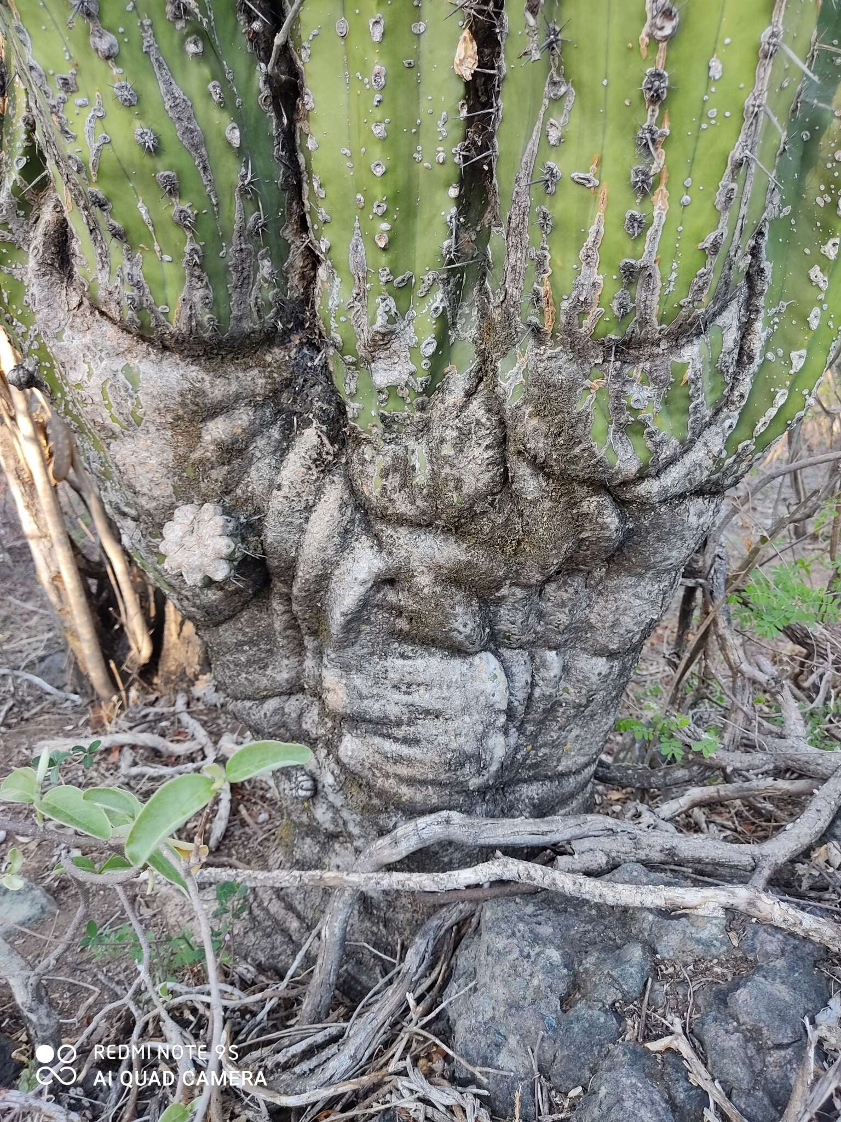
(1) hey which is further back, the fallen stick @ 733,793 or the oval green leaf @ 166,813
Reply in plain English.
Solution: The farther one is the fallen stick.
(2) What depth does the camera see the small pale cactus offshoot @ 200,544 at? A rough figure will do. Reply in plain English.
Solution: I'd estimate 70 centimeters.
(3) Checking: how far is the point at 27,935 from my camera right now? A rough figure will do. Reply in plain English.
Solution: Estimated at 95 centimeters.
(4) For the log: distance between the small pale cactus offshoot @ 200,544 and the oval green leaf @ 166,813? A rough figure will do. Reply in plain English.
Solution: I'd say 24 centimeters.
